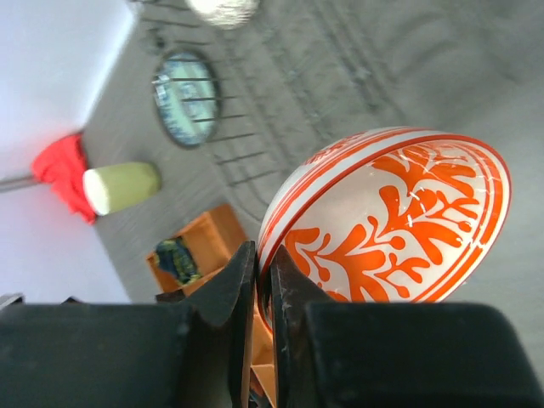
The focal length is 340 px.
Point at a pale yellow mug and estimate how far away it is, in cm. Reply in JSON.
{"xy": [119, 187], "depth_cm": 57.5}
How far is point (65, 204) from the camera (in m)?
0.957
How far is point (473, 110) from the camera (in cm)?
29.5
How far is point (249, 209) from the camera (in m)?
0.515
